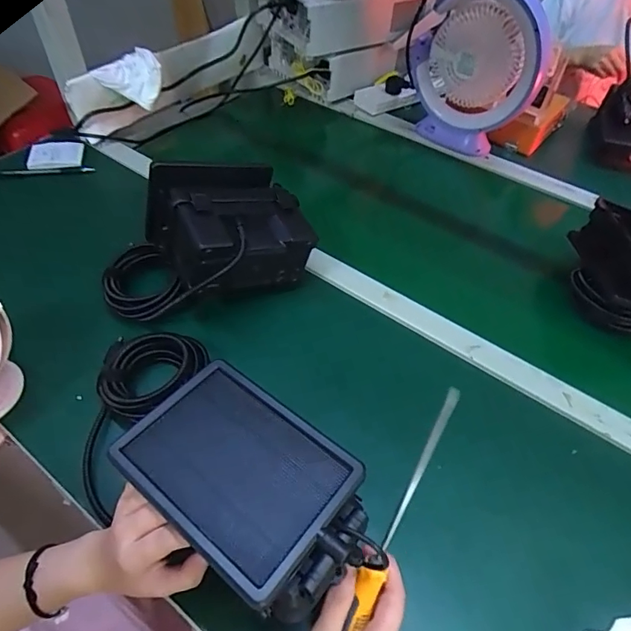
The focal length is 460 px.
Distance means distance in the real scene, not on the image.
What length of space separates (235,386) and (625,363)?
0.588 m

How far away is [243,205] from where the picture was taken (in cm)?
57.8

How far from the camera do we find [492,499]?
1.549ft

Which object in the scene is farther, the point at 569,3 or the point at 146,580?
the point at 569,3

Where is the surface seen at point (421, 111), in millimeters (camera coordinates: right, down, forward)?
(239, -459, 1024)

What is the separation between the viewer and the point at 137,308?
571 mm

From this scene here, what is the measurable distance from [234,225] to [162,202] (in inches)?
4.03

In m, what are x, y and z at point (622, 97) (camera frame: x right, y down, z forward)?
(0.574, -0.408, 0.852)

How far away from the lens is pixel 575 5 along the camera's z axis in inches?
42.45

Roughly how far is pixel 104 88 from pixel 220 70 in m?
0.251

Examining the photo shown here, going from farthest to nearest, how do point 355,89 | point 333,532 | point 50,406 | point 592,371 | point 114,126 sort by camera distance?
point 355,89
point 114,126
point 592,371
point 50,406
point 333,532

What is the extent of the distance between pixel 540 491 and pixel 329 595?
264mm

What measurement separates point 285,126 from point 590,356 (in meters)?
0.756

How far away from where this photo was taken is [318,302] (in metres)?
0.611

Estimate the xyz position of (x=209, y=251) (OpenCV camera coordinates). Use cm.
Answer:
(-11.8, -7.1, 50.6)

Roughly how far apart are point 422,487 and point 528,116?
0.728 metres

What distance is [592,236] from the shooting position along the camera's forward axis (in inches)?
26.15

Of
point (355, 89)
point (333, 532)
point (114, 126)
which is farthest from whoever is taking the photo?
point (355, 89)

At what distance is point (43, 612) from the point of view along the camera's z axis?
0.387 m

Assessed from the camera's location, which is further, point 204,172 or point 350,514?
point 204,172

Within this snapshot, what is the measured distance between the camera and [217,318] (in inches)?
23.87

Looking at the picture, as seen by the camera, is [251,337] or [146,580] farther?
[251,337]

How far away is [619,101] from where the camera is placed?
86.2 centimetres
